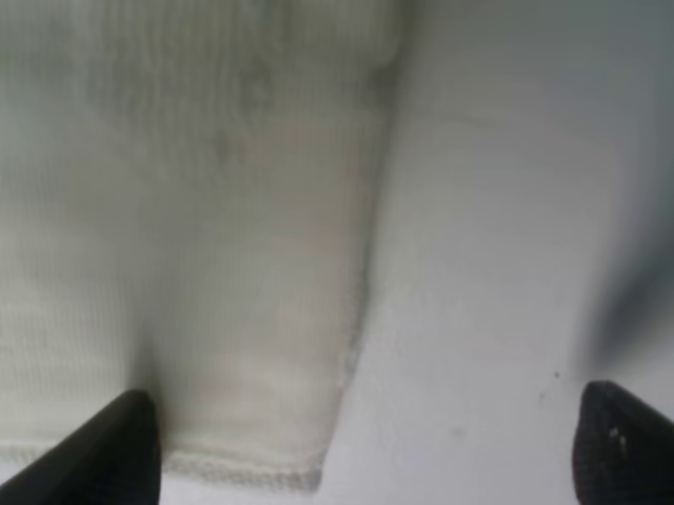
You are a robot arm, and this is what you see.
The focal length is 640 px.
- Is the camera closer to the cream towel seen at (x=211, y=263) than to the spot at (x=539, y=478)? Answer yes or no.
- yes
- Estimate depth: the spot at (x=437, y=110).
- Its depth is about 10.3 centimetres.
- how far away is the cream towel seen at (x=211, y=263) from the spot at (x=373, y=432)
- 5.6 centimetres or so.
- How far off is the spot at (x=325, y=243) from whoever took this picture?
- It's roughly 11.1 centimetres from the lens.
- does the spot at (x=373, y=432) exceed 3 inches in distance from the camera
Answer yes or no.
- yes
